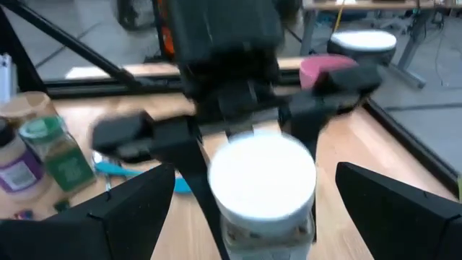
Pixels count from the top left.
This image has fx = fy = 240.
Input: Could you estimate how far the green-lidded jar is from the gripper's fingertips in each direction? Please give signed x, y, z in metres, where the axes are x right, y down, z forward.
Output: [-0.230, -0.016, 0.162]
